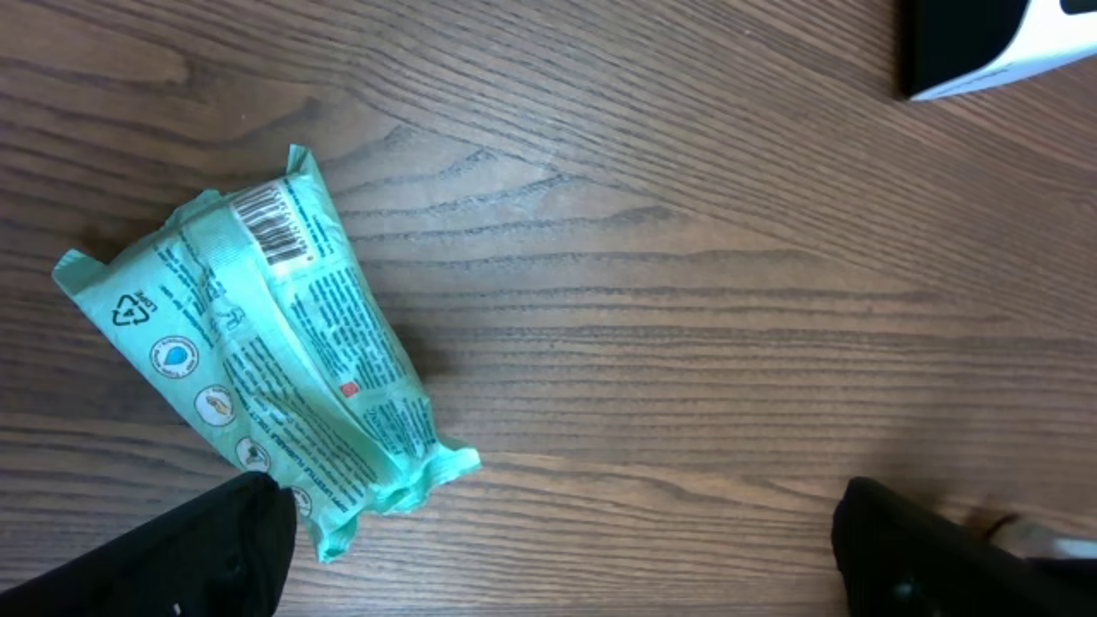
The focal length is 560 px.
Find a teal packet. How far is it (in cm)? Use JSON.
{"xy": [230, 302], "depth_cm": 16.4}
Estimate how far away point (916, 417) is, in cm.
32.9
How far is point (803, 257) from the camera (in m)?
0.28
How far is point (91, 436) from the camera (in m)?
0.18
